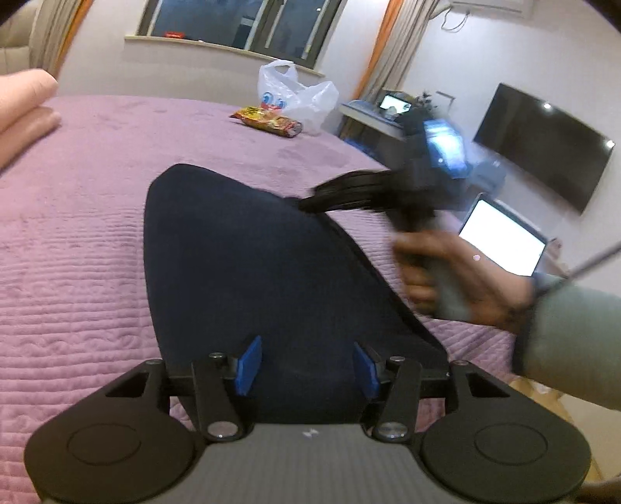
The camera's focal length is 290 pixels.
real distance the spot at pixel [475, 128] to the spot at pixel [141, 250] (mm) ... 2331
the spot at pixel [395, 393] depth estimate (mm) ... 75
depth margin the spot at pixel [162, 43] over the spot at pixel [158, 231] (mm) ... 1136
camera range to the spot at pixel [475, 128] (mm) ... 1740
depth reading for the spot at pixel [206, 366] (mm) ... 92
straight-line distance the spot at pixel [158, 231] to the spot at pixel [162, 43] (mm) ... 2117
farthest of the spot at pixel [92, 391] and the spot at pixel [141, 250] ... spot at pixel [141, 250]
